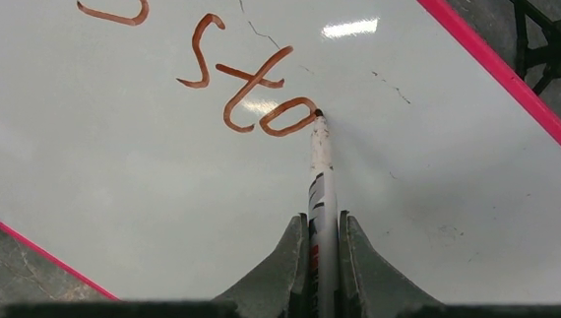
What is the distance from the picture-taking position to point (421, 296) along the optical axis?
76 millimetres

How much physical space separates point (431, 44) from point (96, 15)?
139mm

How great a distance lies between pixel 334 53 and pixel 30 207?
23.4cm

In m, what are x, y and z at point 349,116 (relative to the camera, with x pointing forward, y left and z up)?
(0.174, -0.029, 0.017)

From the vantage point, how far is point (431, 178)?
17.5 cm

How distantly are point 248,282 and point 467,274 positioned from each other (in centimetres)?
14.8

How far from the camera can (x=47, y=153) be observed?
0.840 feet

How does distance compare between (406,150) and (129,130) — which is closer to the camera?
(406,150)

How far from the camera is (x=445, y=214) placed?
7.17 inches

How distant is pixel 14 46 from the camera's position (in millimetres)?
220

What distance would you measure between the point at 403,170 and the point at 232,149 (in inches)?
3.15

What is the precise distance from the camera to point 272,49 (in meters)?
0.171

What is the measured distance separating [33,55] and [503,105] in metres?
0.212

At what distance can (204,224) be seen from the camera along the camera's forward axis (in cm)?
24.3

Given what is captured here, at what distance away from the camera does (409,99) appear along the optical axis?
161mm

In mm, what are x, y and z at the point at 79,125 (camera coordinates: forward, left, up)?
(234, 103, 17)

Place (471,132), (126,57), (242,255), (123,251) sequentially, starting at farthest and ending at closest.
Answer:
(123,251)
(242,255)
(126,57)
(471,132)

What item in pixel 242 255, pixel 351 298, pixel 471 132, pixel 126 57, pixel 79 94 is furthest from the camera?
pixel 242 255

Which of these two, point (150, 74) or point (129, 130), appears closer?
point (150, 74)

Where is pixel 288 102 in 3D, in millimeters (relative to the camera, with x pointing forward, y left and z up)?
(181, -4, 23)

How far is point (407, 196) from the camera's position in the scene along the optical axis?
0.604ft

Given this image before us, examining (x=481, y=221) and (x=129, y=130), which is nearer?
(x=481, y=221)

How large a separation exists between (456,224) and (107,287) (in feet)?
0.829
